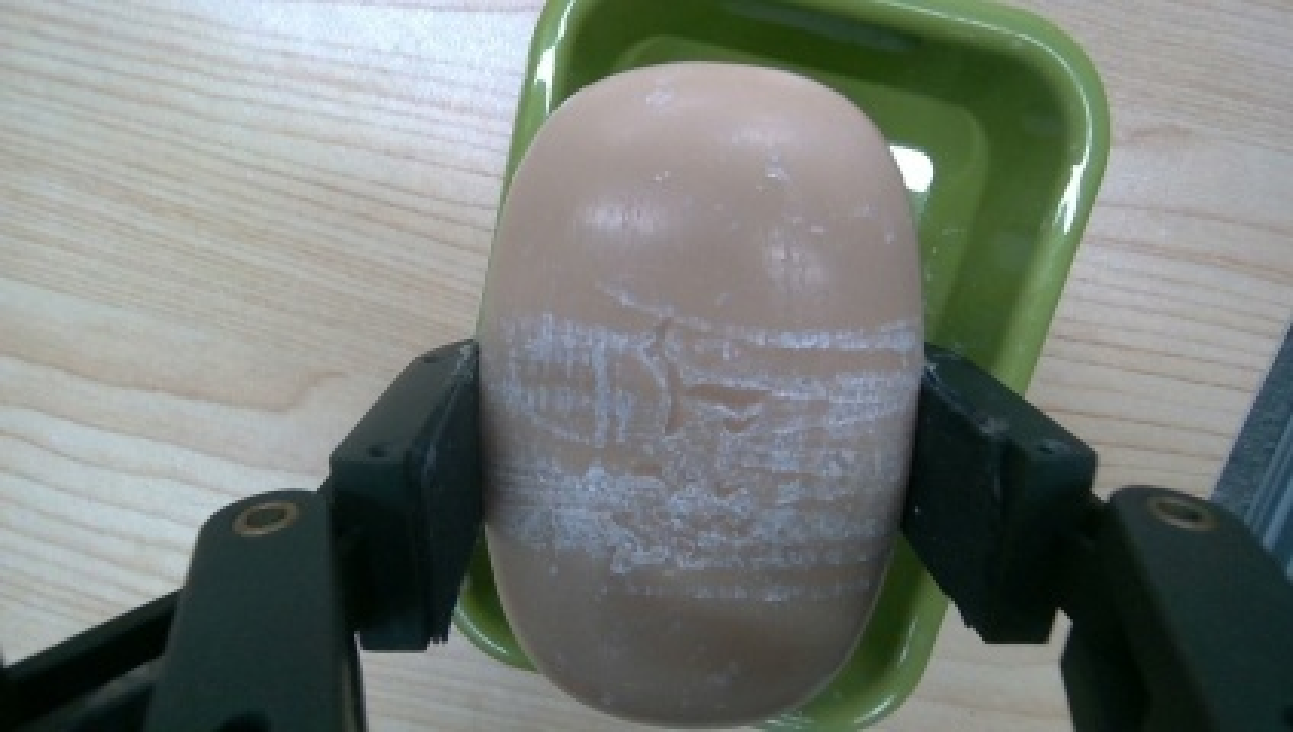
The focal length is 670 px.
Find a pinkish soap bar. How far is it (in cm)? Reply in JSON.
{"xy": [702, 352], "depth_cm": 7.2}
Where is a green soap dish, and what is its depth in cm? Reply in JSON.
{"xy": [1013, 169], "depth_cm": 11.6}
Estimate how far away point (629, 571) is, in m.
0.078
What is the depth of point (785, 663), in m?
0.080
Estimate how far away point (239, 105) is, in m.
0.139
